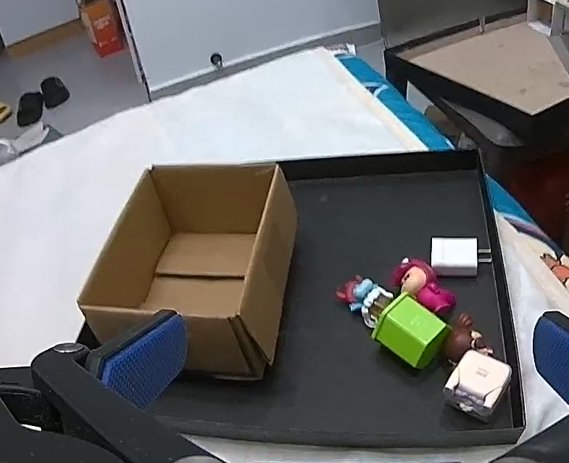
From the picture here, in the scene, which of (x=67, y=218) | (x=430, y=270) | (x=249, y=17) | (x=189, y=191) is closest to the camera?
(x=430, y=270)

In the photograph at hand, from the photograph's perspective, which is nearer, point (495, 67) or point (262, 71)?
point (495, 67)

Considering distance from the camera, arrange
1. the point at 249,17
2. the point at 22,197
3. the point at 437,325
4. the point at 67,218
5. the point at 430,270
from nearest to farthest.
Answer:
the point at 437,325 < the point at 430,270 < the point at 67,218 < the point at 22,197 < the point at 249,17

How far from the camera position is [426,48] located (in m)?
0.94

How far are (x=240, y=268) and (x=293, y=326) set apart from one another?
0.09 metres

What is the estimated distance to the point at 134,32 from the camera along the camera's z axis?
1.75 m

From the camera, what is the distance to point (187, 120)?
876mm

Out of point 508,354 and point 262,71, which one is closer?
point 508,354

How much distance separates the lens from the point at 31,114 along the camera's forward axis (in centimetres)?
202.4

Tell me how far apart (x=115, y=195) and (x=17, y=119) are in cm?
160.4

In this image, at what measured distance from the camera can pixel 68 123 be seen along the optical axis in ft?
6.48

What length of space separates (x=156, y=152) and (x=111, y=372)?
0.76 metres

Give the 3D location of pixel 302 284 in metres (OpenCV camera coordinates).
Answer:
(0.018, 0.055, 0.565)

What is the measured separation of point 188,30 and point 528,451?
1.93m

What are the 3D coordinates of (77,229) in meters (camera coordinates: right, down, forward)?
(-0.289, 0.002, 0.717)

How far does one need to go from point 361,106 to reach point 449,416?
504mm

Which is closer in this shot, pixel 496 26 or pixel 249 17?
pixel 496 26

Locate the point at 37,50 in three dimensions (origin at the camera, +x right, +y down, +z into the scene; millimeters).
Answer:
(-1403, -959, 2670)

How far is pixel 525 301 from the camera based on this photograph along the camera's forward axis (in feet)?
1.58

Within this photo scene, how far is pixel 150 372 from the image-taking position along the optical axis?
0.12m

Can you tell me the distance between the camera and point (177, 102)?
3.045 ft

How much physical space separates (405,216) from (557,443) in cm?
55.4

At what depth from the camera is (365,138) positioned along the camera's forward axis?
2.401 ft
